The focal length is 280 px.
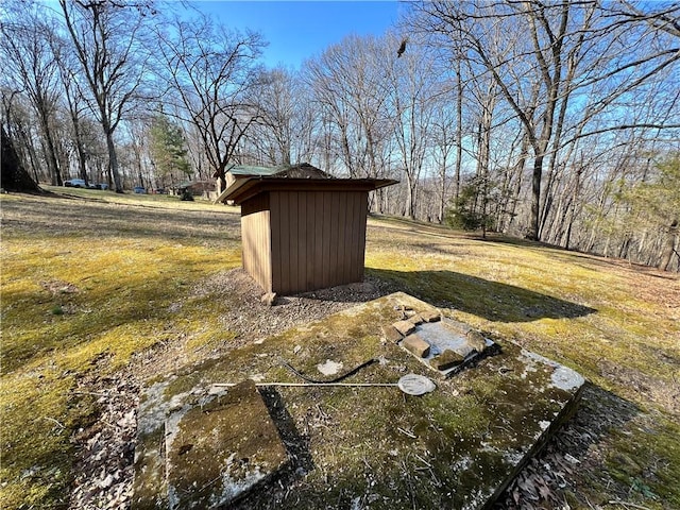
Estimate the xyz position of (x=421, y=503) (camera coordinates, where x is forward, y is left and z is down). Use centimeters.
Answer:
(114, -33, 101)

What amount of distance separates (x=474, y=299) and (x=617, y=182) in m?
6.49

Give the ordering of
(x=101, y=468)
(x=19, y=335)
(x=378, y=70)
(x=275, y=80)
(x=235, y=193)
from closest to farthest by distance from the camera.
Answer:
(x=101, y=468)
(x=19, y=335)
(x=235, y=193)
(x=378, y=70)
(x=275, y=80)

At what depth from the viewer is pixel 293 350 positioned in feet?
6.86

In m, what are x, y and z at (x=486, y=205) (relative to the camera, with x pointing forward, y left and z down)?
(10.40, -5.42, -1.83)

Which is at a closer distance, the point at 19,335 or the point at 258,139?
the point at 19,335

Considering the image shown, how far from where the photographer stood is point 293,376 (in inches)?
71.4

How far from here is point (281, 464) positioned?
1.23 metres

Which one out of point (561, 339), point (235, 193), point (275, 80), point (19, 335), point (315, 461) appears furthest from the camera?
point (275, 80)

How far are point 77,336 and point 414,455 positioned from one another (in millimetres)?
3367

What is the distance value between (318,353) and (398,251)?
18.0 ft

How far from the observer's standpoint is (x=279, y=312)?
11.4ft

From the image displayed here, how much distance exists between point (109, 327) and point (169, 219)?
7300 millimetres

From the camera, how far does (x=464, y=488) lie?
1.21 metres

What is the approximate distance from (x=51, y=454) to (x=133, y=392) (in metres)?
0.58

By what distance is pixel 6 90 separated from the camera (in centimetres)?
1927

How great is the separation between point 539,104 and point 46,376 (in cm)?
612

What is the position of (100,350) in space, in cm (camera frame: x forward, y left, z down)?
(266, 227, 90)

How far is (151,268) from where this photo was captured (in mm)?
4676

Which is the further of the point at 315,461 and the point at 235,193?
the point at 235,193

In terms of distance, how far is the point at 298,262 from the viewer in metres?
3.76

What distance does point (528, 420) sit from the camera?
1.56 metres

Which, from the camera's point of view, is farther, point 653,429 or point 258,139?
point 258,139
